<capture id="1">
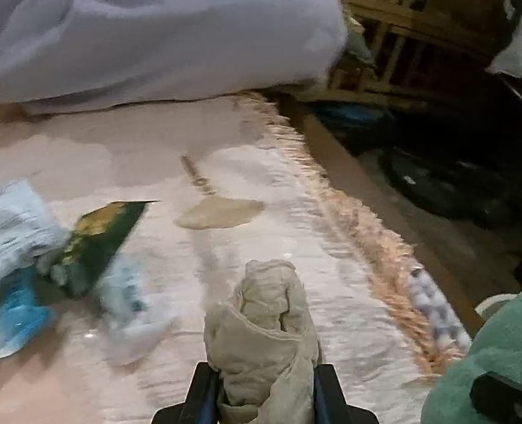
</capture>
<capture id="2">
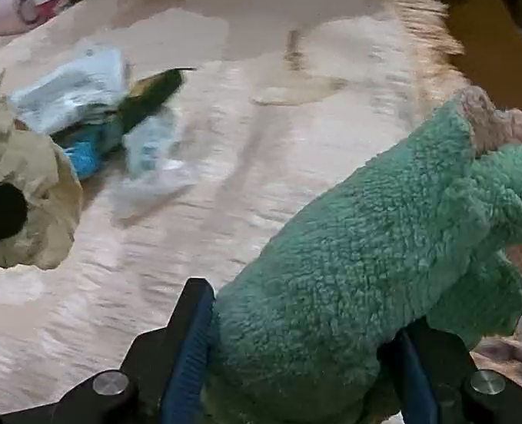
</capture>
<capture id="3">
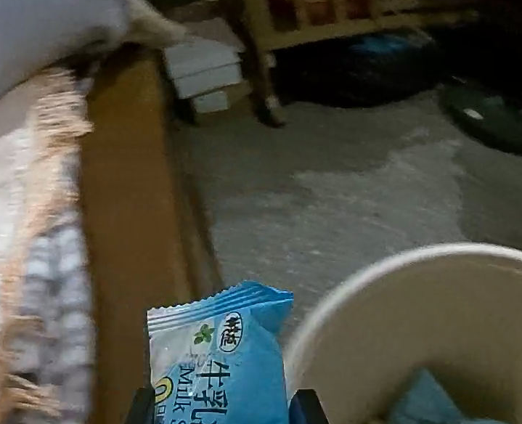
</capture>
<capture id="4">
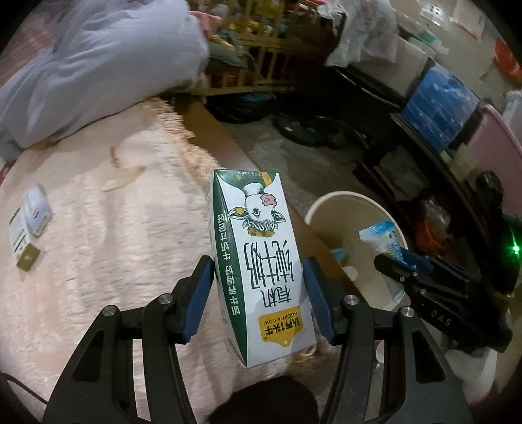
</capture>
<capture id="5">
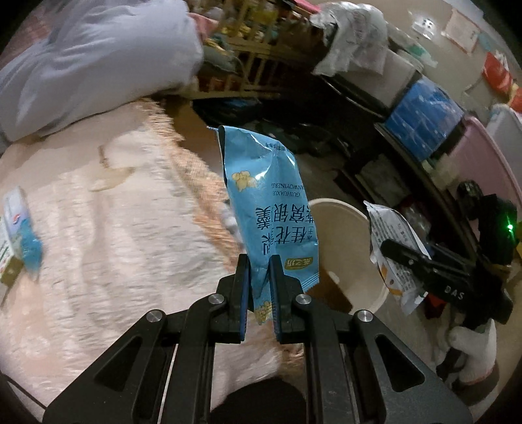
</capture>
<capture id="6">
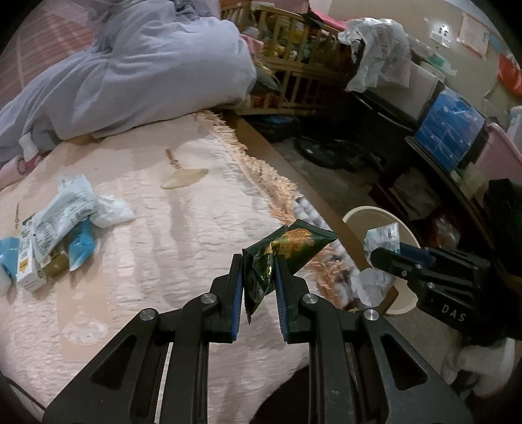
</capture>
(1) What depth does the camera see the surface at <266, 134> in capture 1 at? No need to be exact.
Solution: 40 cm
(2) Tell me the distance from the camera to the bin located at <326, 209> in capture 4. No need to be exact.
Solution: 40 cm
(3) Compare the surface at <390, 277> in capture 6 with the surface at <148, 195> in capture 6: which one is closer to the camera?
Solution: the surface at <390, 277> in capture 6
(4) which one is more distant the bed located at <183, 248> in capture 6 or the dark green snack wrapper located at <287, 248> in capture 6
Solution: the bed
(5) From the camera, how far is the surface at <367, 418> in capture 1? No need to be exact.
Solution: 8 cm
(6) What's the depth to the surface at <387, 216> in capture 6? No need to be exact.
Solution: 44 cm
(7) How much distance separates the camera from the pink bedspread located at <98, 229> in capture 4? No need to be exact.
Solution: 18 cm
